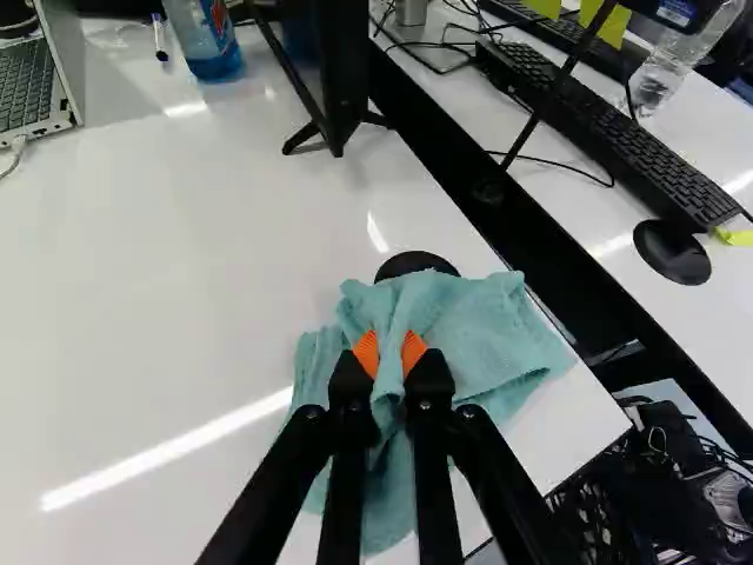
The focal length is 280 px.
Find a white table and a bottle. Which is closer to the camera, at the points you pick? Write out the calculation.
White table: pixel (178, 260), depth ≈ 26.9 cm
Bottle: pixel (210, 40), depth ≈ 37.4 cm
Compare the depths: 26.9 < 37.4
Closer: white table
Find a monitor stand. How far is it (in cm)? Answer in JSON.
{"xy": [338, 124], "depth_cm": 26.9}
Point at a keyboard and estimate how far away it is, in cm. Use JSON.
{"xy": [612, 131], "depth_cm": 36.2}
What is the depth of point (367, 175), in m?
0.343
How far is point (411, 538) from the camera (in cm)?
18.2
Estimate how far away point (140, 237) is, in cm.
27.8
